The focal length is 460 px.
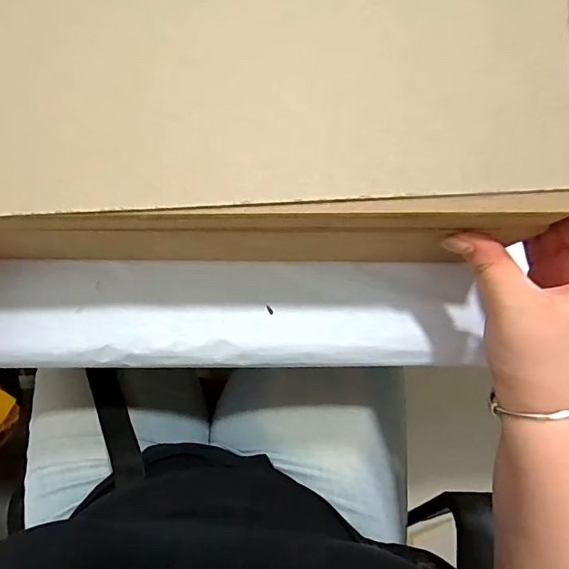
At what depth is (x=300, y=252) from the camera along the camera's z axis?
0.37 meters

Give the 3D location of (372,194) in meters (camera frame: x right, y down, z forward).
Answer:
(0.045, -0.046, 0.275)

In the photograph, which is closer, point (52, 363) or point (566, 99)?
point (566, 99)

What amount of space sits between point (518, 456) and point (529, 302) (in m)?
0.10

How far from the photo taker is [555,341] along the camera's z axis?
30.5 centimetres

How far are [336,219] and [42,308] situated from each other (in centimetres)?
24.4

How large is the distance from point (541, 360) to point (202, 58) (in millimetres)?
274

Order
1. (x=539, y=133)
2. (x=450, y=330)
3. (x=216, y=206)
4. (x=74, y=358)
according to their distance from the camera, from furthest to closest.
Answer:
(x=450, y=330) > (x=74, y=358) > (x=539, y=133) > (x=216, y=206)

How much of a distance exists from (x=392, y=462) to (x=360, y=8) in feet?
1.39

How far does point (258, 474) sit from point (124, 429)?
0.15m

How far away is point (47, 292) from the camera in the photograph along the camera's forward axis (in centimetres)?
35.2

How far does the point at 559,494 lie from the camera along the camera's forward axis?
30.3 centimetres

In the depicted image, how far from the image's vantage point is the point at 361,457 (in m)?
0.49

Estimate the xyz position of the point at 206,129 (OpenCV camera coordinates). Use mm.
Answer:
(-48, -86, 275)

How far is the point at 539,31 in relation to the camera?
29.8 centimetres

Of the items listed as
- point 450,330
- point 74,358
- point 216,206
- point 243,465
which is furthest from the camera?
point 243,465

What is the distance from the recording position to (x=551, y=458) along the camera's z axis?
12.05 inches

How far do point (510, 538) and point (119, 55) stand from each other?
406 millimetres

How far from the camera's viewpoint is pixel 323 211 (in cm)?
27.2

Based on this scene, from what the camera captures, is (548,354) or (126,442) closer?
(548,354)

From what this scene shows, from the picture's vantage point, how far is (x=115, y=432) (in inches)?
17.55

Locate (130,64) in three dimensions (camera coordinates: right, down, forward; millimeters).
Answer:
(-95, -127, 283)

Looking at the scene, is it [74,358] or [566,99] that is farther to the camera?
[74,358]
